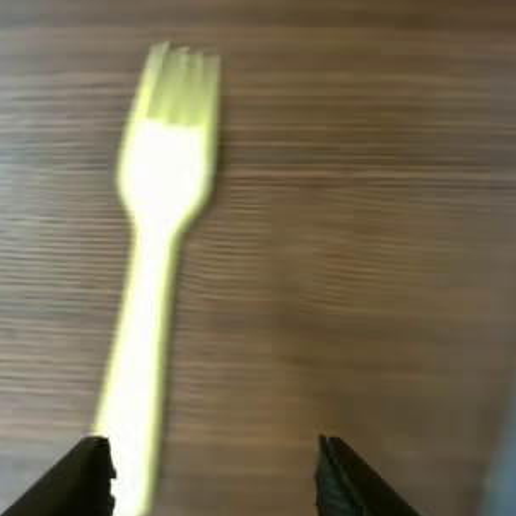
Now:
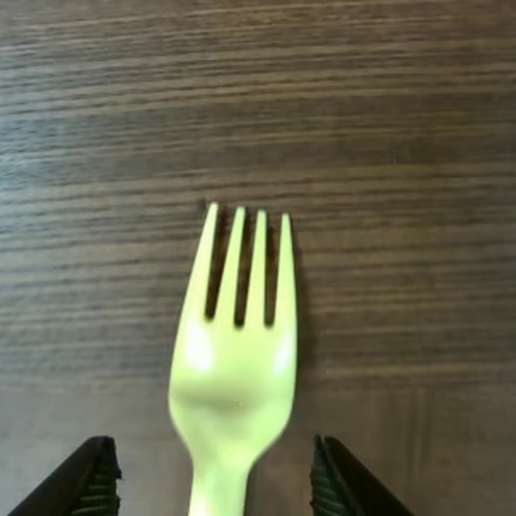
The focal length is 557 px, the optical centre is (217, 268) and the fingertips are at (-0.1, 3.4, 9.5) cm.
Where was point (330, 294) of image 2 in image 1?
[238, 116]
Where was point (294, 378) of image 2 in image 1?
[210, 168]
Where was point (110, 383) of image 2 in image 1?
[79, 173]
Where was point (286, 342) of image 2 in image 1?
[207, 146]
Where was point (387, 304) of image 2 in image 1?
[279, 126]
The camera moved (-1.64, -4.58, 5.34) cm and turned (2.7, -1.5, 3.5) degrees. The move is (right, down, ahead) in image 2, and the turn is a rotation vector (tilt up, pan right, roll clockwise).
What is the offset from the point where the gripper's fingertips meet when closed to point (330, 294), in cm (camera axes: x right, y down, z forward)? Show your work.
Match in image 1: (238, 116)
Lens distortion: small
Corrected for the turn = (238, 116) rotated by (-2.7, 1.5, -3.5) degrees = (244, 142)
Shift in y = 142 − 294 = -152 px
Pixels from centre = 142 − 268 = -126 px
Depth = (focal length × move down − pixels from centre × move ahead) ÷ shift = (557 × (-4.58) − (-126) × 5.34) ÷ (-152) = (-2551.06 − (-672.84)) ÷ (-152) = -1878.22 ÷ (-152) = 12.4 cm
Right of the camera = (x − centre x) × depth ÷ focal length = (330 − 217) × 12.4 ÷ 557 = 2.5 cm
Down from the camera = (y − centre y) × depth ÷ focal length = (294 − 268) × 12.4 ÷ 557 = 0.6 cm
From the fingertips = (right, down, depth) − fingertips = (2.5, 0.6, 12.4) − (-0.1, 3.4, 9.5) = (2.6, -2.8, 2.9) cm
Between the fingers? no
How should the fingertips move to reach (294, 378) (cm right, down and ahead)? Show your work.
Match in image 1: (210, 168)
Lens distortion: small
Corrected for the turn = (210, 168) rotated by (-2.7, 1.5, -3.5) degrees = (219, 195)
Shift in y = 195 − 378 = -183 px
Pixels from centre = 195 − 268 = -73 px
Depth = (focal length × move down − pixels from centre × move ahead) ÷ shift = (557 × (-4.58) − (-73) × 5.34) ÷ (-183) = (-2551.06 − (-389.82)) ÷ (-183) = -2161.24 ÷ (-183) = 11.8 cm
Right of the camera = (x − centre x) × depth ÷ focal length = (294 − 217) × 11.8 ÷ 557 = 1.6 cm
Down from the camera = (y − centre y) × depth ÷ focal length = (378 − 268) × 11.8 ÷ 557 = 2.3 cm
From the fingertips = (right, down, depth) − fingertips = (1.6, 2.3, 11.8) − (-0.1, 3.4, 9.5) = (1.7, -1.1, 2.3) cm
Between the fingers? no
